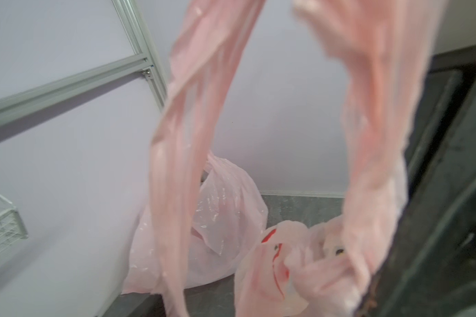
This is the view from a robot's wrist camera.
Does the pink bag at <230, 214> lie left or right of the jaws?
Left.
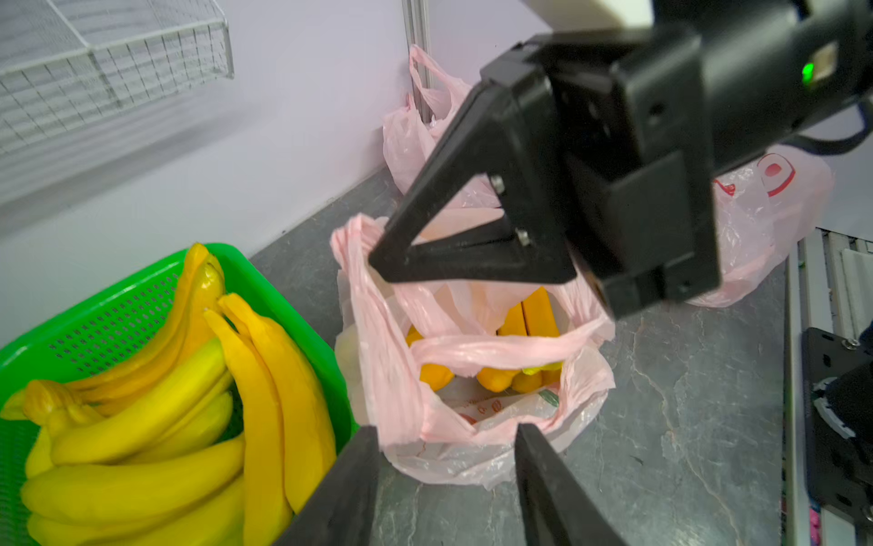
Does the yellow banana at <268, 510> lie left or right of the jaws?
Left.
